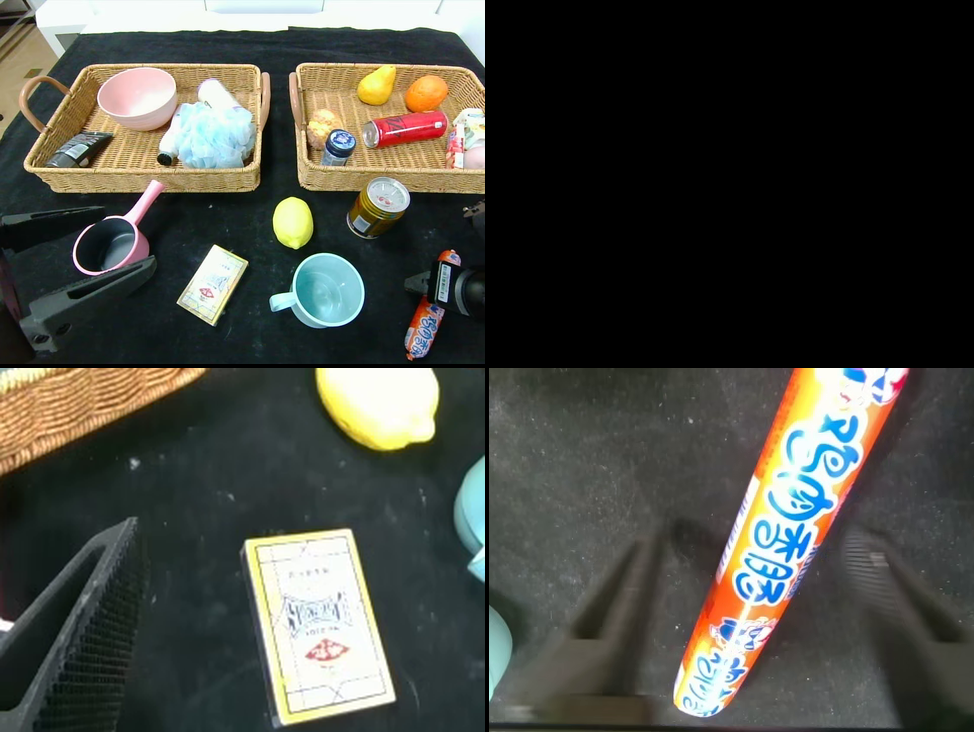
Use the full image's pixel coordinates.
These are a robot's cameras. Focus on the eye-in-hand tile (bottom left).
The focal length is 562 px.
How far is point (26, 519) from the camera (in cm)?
29.0
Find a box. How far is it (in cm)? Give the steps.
Pixel: (319, 623)
Opposite edges: (303, 533), (335, 715)
Size in pixels = sqrt((335 - 303)^2 + (715 - 533)^2) = 185 px
Real size ≈ 9.8 cm
Depth = focal length * real size / size in pixels = 562 * 9.8 / 185 = 29.8 cm
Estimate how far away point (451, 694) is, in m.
0.311
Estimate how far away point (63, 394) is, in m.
0.274
